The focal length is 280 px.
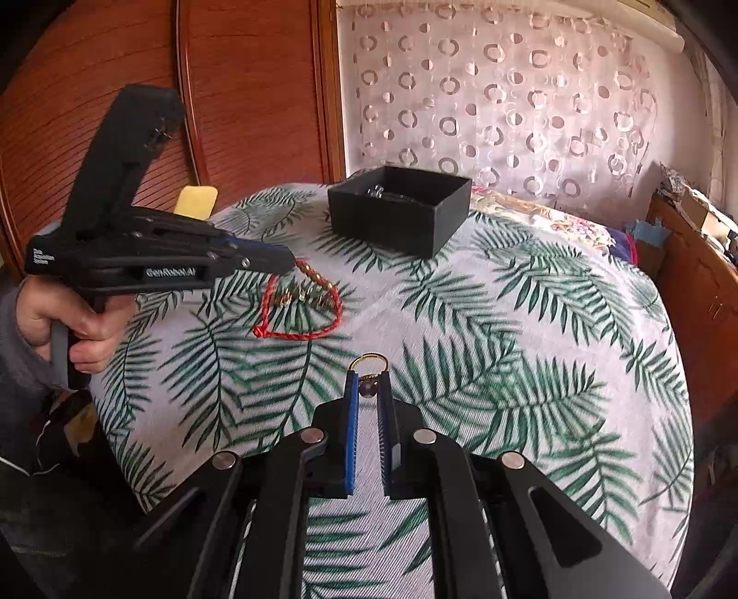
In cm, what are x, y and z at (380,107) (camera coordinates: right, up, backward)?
(9.5, 160.8, -181.0)

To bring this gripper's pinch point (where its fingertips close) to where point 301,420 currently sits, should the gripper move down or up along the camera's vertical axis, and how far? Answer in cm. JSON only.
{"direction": "down", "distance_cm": 2.9}

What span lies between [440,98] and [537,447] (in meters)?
2.196

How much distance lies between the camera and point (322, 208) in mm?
395

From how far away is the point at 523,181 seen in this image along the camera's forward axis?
166.2cm

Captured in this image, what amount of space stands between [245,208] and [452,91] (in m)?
1.904

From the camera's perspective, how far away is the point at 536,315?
8.23 inches

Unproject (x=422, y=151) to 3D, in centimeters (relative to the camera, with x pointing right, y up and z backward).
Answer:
(42.0, 123.5, -191.4)

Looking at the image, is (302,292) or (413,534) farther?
(302,292)

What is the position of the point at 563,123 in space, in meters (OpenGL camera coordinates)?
(1.297, 1.248, -1.225)

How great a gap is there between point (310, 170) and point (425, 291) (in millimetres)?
1282

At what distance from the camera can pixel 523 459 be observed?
0.211 feet

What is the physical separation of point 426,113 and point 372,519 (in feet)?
7.436

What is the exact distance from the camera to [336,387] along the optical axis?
0.174 meters

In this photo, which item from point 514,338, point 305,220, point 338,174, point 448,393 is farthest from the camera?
point 338,174

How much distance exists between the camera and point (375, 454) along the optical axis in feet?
0.461

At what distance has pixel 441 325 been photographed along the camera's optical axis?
0.209 metres

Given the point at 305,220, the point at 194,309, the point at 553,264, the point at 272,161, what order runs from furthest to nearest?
the point at 272,161 > the point at 305,220 > the point at 553,264 > the point at 194,309

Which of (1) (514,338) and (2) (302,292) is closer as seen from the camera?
(1) (514,338)

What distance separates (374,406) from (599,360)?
0.589 feet

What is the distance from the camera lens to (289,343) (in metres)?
0.204

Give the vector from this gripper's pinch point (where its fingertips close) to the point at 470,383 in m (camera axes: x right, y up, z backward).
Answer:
(0.064, -0.009, -0.040)

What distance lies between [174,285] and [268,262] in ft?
0.245

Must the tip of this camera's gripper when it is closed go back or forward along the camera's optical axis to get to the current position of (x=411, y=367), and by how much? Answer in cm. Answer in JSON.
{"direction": "forward", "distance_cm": 5.3}

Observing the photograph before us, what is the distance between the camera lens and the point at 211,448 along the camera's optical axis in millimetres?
140

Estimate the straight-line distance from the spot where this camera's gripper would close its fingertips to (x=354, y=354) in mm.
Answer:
66
